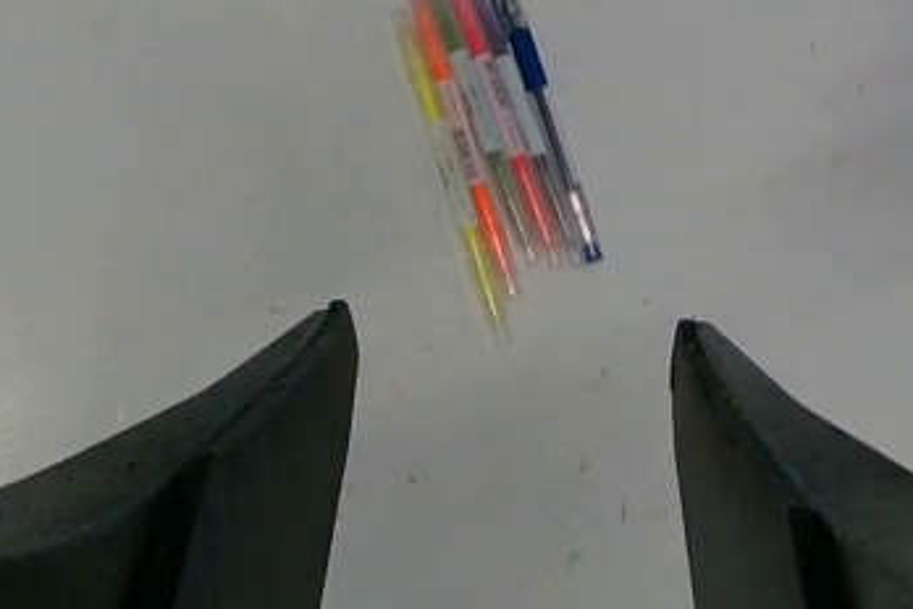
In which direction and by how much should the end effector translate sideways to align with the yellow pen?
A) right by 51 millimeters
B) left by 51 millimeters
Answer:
B)
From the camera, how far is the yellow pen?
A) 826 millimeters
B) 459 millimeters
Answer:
B)
